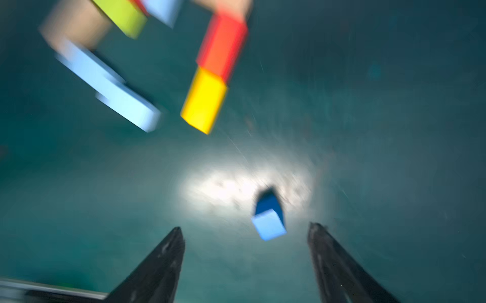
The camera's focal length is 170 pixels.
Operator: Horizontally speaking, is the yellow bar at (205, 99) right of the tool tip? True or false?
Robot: false
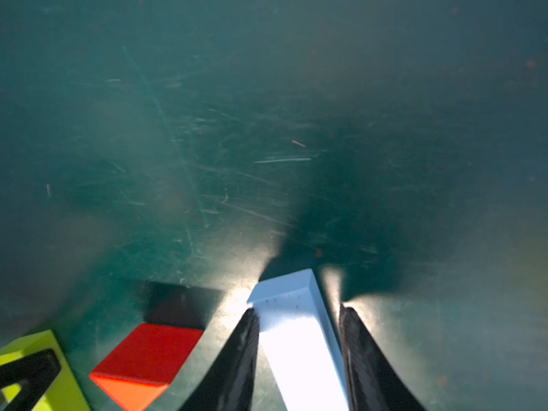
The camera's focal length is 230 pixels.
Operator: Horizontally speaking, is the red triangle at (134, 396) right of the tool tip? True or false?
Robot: false
